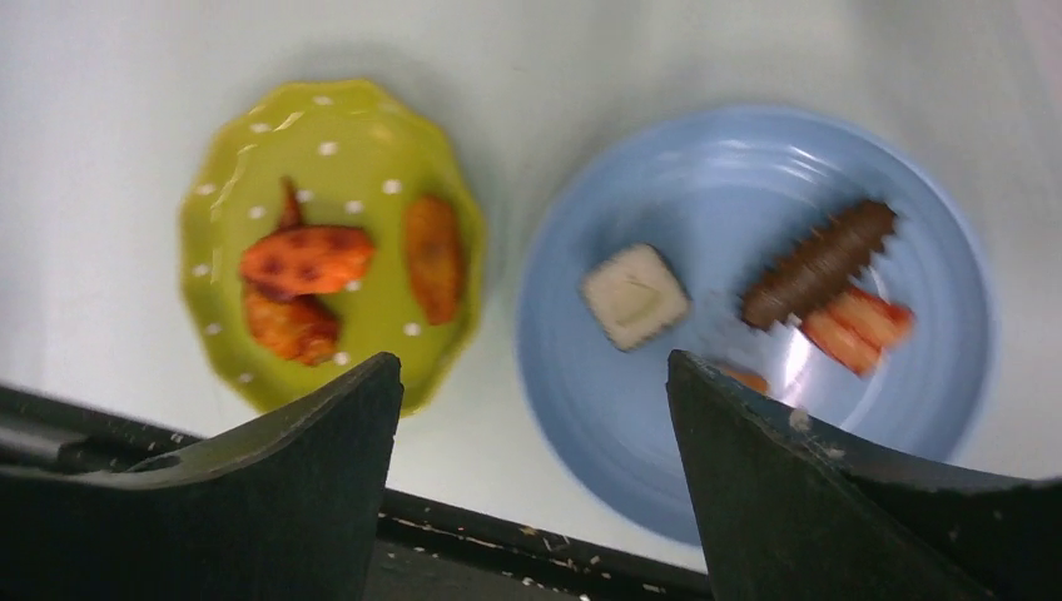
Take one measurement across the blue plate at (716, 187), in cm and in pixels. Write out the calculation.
True size ≈ 19.6 cm
Opposite edges: (525, 385), (972, 234)
Size in pixels = √((972 - 525)² + (385 - 234)²) = 472 px
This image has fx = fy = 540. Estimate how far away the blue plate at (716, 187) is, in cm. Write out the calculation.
Depth = focal length · true size / size in pixels = 540 · 19.6 / 472 = 22.4 cm
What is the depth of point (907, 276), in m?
0.225
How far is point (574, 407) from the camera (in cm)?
27.1
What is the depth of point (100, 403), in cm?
37.4
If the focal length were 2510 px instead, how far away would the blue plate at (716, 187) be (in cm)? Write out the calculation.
Depth = focal length · true size / size in pixels = 2510 · 19.6 / 472 = 104.2 cm
